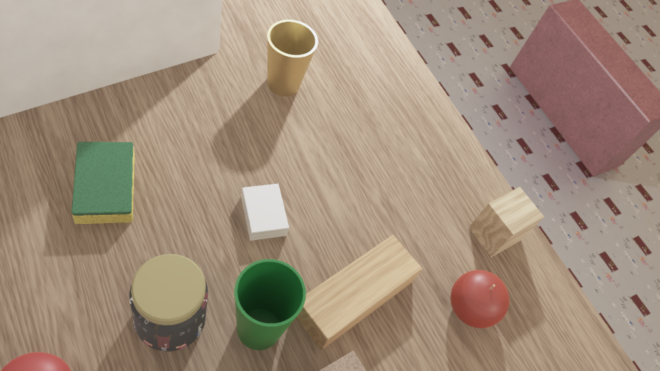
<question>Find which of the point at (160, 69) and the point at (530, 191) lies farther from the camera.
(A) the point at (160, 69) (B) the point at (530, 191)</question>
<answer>B</answer>
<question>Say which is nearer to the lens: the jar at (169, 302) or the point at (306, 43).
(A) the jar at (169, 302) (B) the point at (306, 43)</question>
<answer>A</answer>
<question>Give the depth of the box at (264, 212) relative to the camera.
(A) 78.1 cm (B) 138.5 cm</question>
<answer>A</answer>
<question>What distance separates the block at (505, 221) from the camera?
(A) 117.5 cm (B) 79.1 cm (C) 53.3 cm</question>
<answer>B</answer>
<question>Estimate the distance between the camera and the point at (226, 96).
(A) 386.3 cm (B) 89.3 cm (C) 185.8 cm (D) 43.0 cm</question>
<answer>B</answer>
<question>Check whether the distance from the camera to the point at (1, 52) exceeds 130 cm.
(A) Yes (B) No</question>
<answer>B</answer>
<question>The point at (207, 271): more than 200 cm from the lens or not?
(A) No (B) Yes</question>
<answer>A</answer>
